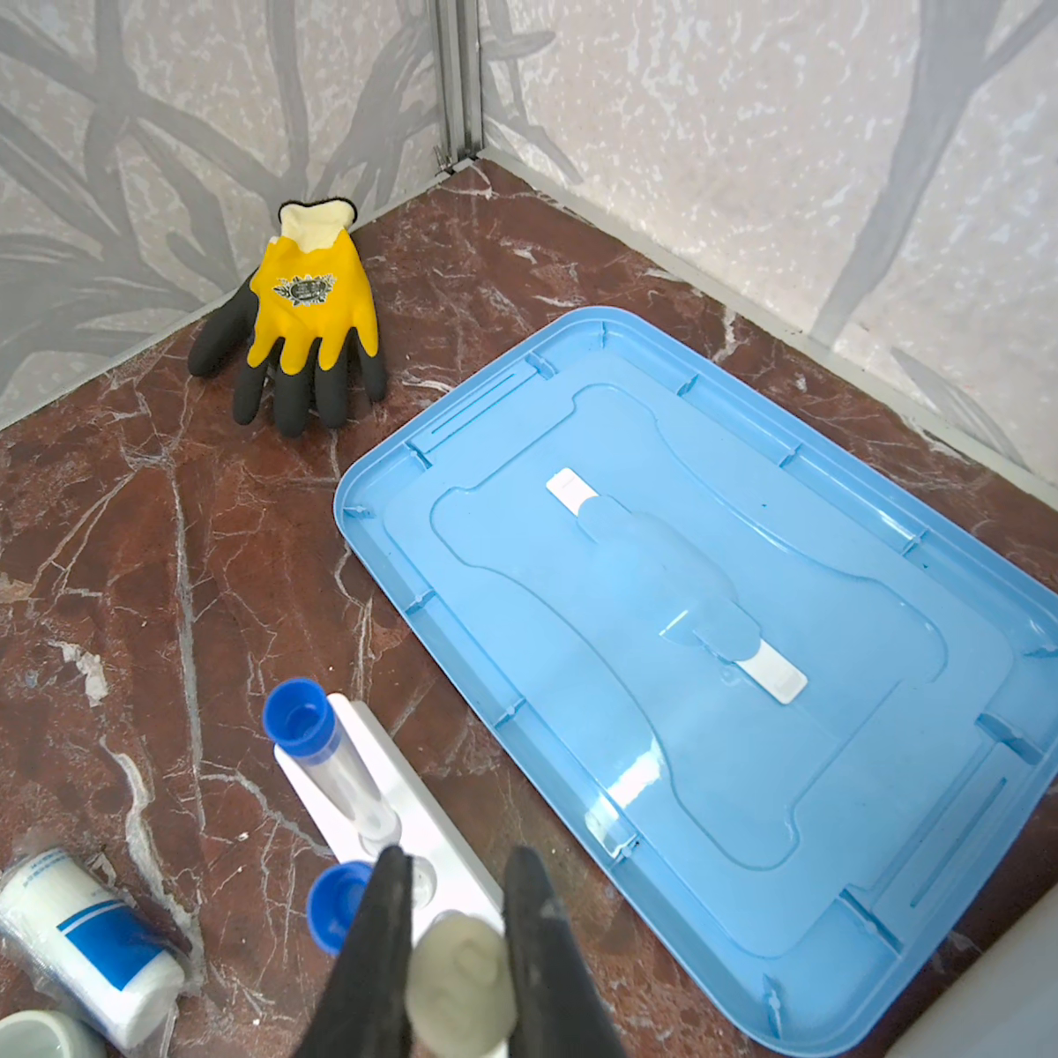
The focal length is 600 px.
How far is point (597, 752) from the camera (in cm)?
28.4
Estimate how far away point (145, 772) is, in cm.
30.5
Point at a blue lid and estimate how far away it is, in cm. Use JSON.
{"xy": [786, 692], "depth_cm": 28.8}
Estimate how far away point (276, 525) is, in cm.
37.3
